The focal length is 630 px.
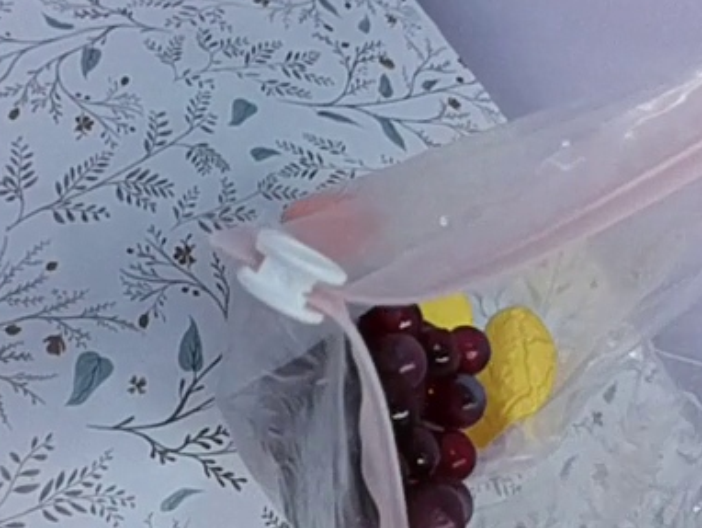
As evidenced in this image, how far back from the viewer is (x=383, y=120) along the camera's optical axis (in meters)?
0.510

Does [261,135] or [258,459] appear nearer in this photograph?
[258,459]

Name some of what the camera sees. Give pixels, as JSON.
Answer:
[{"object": "grapes", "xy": [423, 440]}, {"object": "zipper", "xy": [293, 275]}]

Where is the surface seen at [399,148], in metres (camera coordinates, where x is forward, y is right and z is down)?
(0.502, 0.039, -0.094)

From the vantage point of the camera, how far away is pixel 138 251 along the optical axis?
1.162 ft

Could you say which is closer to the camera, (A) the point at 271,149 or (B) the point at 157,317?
(B) the point at 157,317

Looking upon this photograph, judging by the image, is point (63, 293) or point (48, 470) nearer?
point (48, 470)

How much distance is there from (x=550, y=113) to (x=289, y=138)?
1.014ft

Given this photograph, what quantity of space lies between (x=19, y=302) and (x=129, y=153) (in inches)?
4.94

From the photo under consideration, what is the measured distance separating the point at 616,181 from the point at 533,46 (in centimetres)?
58.4

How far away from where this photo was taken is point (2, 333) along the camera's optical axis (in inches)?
11.54

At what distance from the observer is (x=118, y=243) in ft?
1.148

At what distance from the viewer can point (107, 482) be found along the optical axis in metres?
0.284

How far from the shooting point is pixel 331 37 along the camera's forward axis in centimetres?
53.5

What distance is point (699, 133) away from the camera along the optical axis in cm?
8.4

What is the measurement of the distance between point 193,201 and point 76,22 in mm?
176

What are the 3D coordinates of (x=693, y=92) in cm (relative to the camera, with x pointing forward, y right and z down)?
(8.6, 5.4, -2.7)

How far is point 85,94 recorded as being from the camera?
15.29 inches
